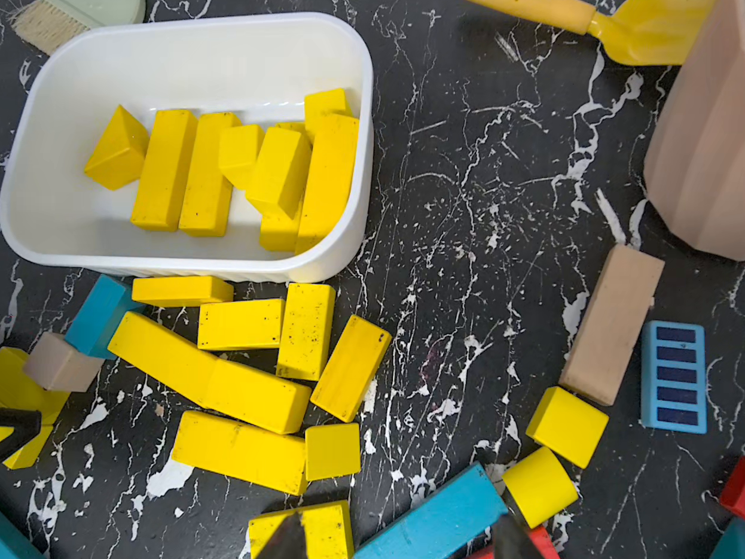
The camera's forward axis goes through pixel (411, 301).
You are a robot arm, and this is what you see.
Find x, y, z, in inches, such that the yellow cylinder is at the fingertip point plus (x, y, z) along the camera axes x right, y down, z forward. (2.9, 1.6, 4.8)
